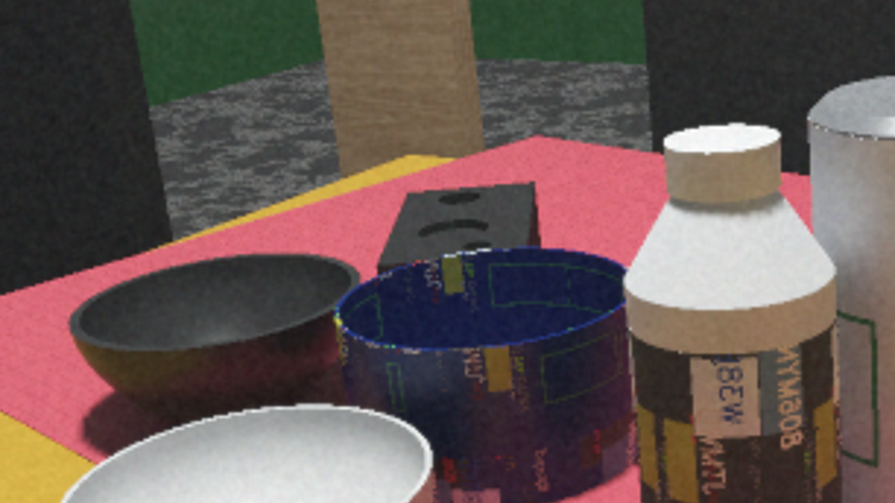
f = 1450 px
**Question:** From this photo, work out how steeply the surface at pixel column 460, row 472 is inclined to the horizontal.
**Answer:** around 87°

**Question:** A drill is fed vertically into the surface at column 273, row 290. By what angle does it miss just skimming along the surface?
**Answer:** around 25°

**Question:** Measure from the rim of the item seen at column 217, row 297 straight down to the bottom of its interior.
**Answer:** around 0.040 m

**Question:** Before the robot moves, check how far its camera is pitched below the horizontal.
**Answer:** around 17°

